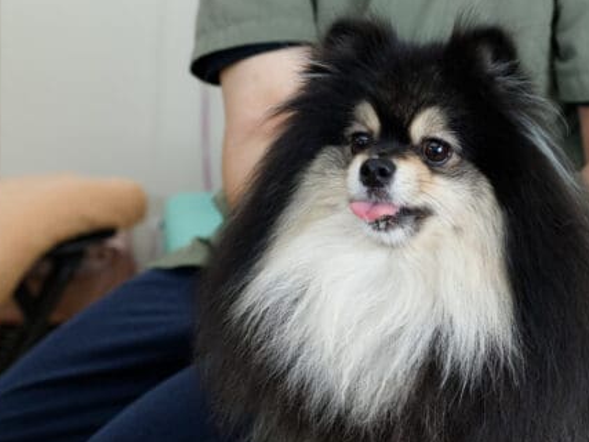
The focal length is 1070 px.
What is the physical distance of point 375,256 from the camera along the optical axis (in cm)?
106

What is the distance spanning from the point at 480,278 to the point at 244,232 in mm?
262

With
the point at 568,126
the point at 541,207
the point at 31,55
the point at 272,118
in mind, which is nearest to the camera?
the point at 541,207

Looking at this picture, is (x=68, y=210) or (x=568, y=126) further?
(x=68, y=210)

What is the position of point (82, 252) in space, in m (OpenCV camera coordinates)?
(-0.56, 0.08, 2.81)

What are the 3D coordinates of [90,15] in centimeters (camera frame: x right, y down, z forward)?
(-61, -61, 317)

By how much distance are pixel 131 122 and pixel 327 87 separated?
7.17 feet

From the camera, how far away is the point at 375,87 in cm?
107

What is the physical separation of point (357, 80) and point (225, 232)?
228 millimetres

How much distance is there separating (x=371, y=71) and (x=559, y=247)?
0.87 feet

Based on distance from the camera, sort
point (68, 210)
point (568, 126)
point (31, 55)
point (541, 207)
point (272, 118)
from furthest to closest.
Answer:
1. point (31, 55)
2. point (68, 210)
3. point (568, 126)
4. point (272, 118)
5. point (541, 207)

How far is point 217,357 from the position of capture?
1120mm

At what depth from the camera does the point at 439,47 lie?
3.46ft

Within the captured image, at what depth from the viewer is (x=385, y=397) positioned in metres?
1.02

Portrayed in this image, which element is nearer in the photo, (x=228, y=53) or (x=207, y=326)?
(x=207, y=326)

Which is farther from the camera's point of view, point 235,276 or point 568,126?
point 568,126

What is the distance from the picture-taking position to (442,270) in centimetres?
102

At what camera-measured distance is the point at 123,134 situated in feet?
10.6

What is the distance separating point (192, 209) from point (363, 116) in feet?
4.91

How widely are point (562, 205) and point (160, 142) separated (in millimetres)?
2333

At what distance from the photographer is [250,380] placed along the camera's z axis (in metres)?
1.08

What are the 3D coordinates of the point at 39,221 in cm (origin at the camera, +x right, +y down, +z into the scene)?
(-62, 0, 262)

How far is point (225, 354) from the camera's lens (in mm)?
1107
